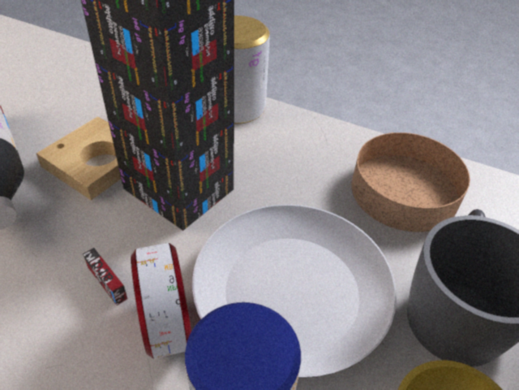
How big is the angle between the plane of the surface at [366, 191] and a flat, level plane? 90 deg
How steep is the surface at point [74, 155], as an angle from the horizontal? 0 deg
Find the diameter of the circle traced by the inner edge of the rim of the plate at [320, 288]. 175 mm
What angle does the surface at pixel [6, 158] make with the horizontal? 55 deg
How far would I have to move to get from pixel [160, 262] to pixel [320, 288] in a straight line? 159 mm
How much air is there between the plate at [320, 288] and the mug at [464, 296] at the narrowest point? 11 mm
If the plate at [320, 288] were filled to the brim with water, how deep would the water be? 19 mm
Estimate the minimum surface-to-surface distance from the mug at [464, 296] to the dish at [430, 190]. 28 mm
